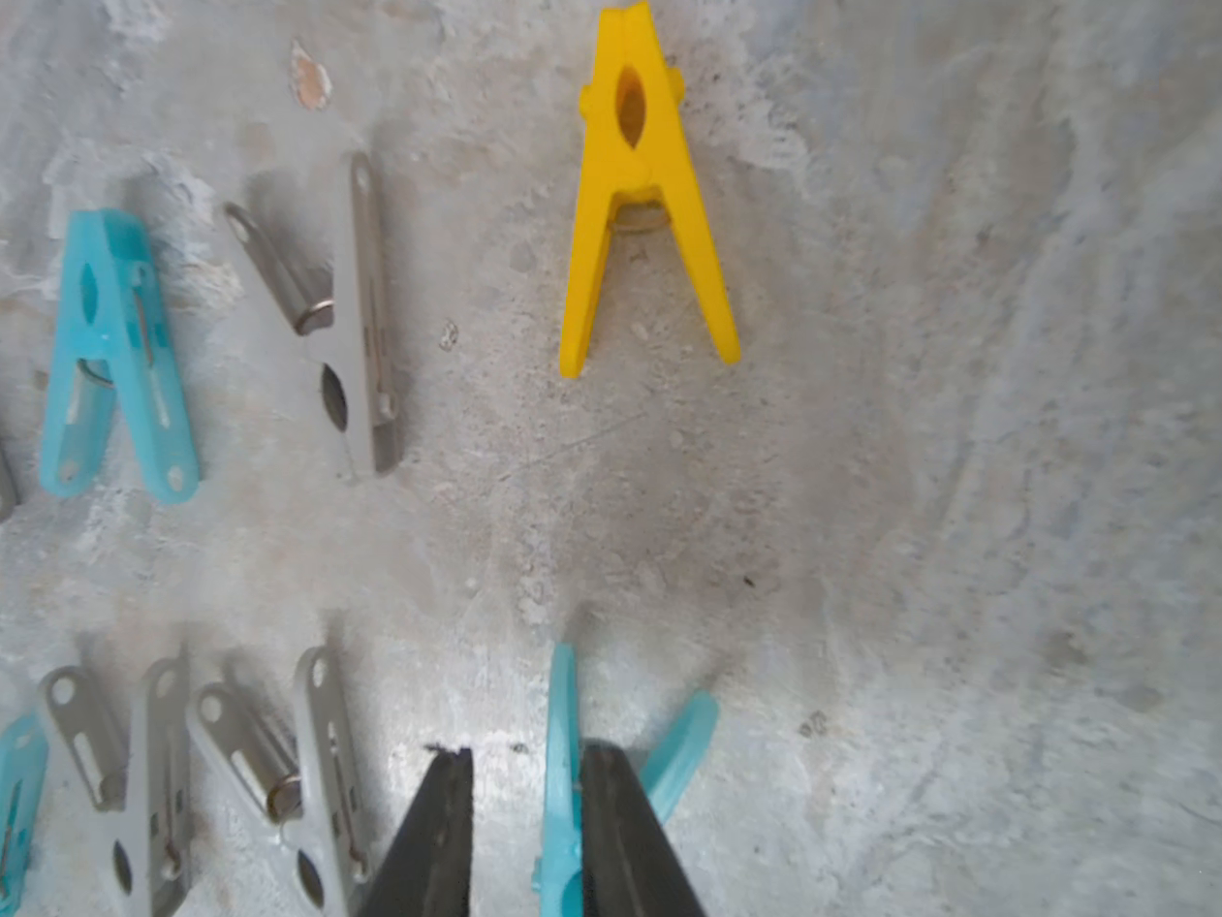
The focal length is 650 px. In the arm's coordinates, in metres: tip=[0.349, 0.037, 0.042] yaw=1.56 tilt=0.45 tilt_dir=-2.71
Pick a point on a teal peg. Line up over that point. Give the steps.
Teal peg: at (560, 725)
Going straight down, the gripper lands at: (565, 674)
Offset right in the picture ~ -0.001 m
Offset up in the picture ~ -0.009 m
Picture right, in the arm's axes = (cos(yaw), sin(yaw)) = (cos(1.56), sin(1.56)) = (0.011, 1.000)
Picture up, in the arm's axes = (-sin(yaw), cos(yaw)) = (-1.000, 0.011)
Move = offset right * picture right + offset up * picture up = -0.001 * (0.011, 1.000) + (-0.009) * (-1.000, 0.011) = (0.009, -0.001) m
Goal = tip + move = (0.349, 0.037) + (0.009, -0.001) = (0.358, 0.036) m
Length of the move = sqrt(0.009**2 + (-0.001)**2) = 0.009 m
Lined up already (within 0.02 m)? 0.009 < 0.02, so yes
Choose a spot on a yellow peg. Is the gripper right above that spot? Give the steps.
Yellow peg: at (633, 167)
Going straight down, the gripper lands at: (565, 674)
Offset right in the picture ~ 0.012 m
Offset up in the picture ~ 0.084 m
Picture right, in the arm's axes = (cos(yaw), sin(yaw)) = (cos(1.56), sin(1.56)) = (0.011, 1.000)
Picture up, in the arm's axes = (-sin(yaw), cos(yaw)) = (-1.000, 0.011)
Move = offset right * picture right + offset up * picture up = 0.012 * (0.011, 1.000) + 0.084 * (-1.000, 0.011) = (-0.084, 0.013) m
Goal = tip + move = (0.349, 0.037) + (-0.084, 0.013) = (0.265, 0.050) m
Length of the move = sqrt((-0.084)**2 + 0.013**2) = 0.085 m
Lined up (within 0.02 m)? 0.085 >= 0.02, so no
